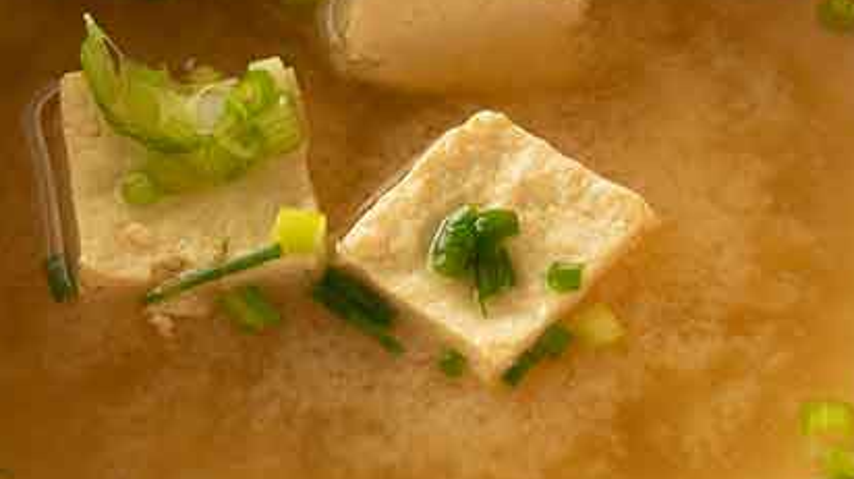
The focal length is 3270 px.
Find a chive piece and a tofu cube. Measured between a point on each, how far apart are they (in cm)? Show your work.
Chive piece: at (212, 274), depth ≈ 32.7 cm
Tofu cube: at (542, 239), depth ≈ 33.1 cm
Difference in the image plane ≈ 3.3 cm
Depth difference = 33.1 - 32.7 = 0.4 cm
Distance = √(difference in the image plane² + depth difference²) = √(3.3² + 0.4²) = 3.3 cm
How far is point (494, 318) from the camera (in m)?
0.325
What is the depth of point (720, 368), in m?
0.331
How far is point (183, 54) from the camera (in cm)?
36.0
